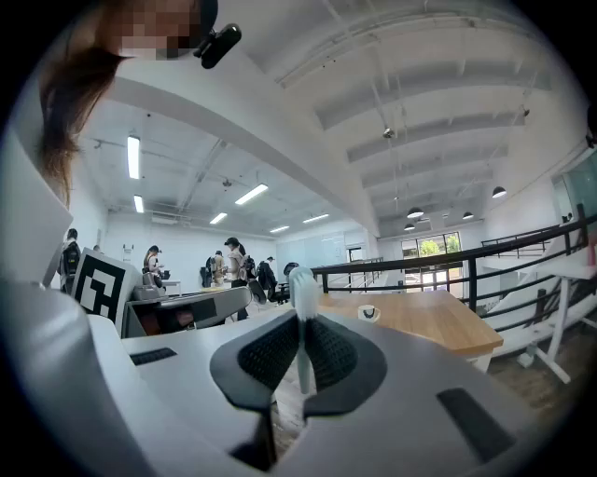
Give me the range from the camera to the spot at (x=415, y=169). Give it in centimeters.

about 371.0 cm

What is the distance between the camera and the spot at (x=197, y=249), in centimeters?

about 543.3 cm

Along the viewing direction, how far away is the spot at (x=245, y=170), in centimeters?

about 367.2 cm

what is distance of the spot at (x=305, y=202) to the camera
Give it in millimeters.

about 6257 mm

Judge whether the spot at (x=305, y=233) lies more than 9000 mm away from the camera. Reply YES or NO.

NO

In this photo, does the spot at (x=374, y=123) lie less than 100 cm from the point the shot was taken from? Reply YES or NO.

NO

